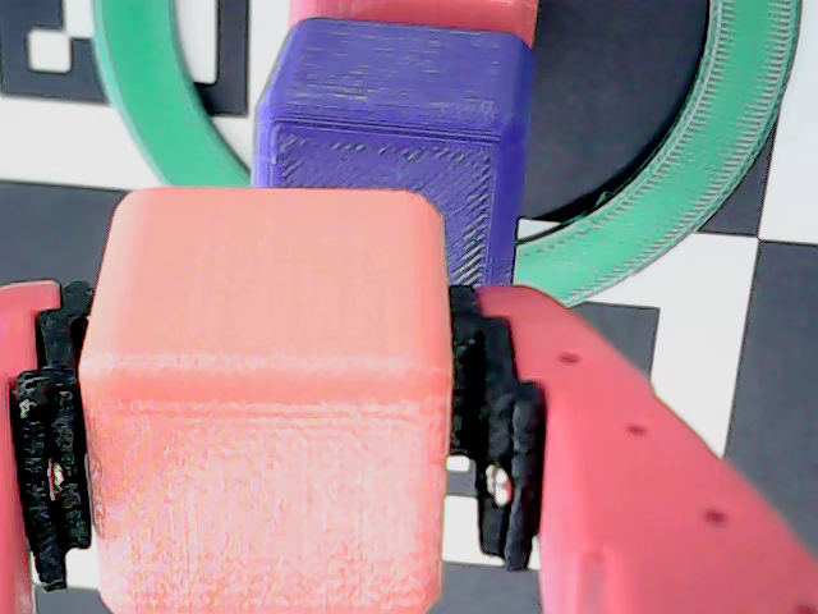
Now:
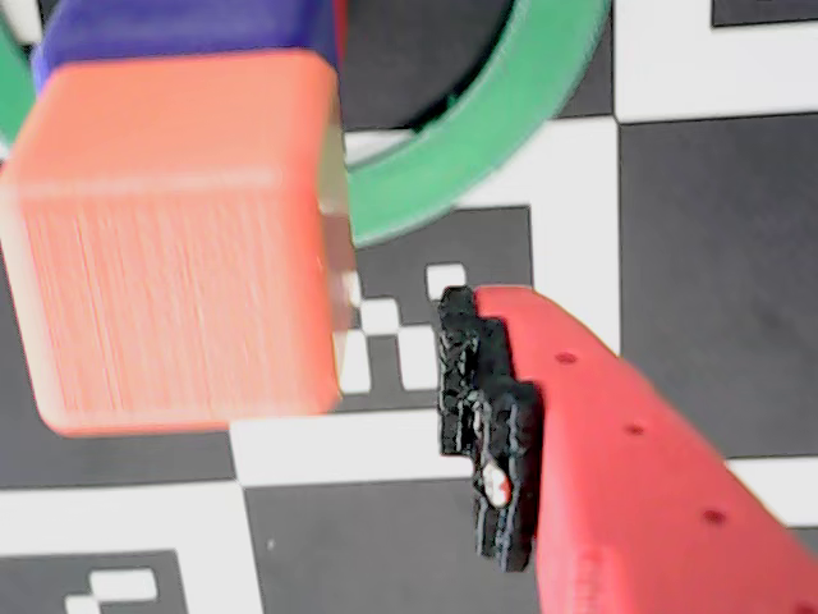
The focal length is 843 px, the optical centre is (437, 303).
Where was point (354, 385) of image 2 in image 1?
hidden
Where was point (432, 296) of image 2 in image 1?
hidden
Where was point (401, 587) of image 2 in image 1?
out of view
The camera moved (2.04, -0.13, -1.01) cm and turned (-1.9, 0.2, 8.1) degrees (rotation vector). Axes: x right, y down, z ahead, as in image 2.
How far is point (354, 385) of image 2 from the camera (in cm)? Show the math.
In image 1: hidden, so can't triangulate
Estimated depth ≈ 14.2 cm
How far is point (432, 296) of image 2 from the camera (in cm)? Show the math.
In image 1: hidden, so can't triangulate
Estimated depth ≈ 13.5 cm
